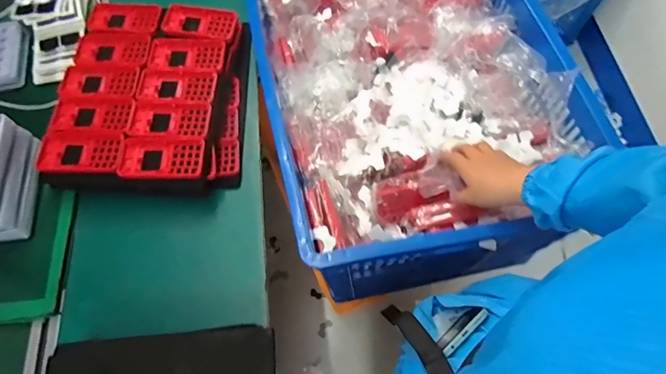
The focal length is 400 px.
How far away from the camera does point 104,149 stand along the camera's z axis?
0.606 m

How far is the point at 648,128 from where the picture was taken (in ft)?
4.482

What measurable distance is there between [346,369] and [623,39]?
57.60 inches

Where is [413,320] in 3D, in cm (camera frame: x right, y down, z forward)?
(9.7, 16.2, 48.5)

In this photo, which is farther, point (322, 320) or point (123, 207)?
point (322, 320)

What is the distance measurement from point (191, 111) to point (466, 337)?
50.6 centimetres

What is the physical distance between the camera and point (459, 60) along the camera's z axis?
0.701 metres

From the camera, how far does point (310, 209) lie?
0.638 meters

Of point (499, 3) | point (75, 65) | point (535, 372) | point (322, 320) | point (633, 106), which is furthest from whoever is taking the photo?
point (633, 106)

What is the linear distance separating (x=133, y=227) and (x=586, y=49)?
5.647ft

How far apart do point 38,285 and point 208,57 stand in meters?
0.434

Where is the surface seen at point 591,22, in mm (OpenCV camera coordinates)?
(979, -625, 1511)

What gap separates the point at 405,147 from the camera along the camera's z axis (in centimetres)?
68.1

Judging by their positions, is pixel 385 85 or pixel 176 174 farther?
pixel 385 85

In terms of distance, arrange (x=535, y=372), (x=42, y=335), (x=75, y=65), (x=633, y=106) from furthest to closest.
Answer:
1. (x=633, y=106)
2. (x=75, y=65)
3. (x=42, y=335)
4. (x=535, y=372)

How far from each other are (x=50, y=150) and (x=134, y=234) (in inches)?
7.06

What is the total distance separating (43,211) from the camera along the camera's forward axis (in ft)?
2.036

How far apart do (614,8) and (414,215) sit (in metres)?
1.335

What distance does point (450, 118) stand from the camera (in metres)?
0.681

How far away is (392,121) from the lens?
2.276ft

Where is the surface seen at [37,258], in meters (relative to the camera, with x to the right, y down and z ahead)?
(-0.444, 0.107, 0.596)

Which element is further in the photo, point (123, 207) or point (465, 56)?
point (465, 56)

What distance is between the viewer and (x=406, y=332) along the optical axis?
1.567 ft
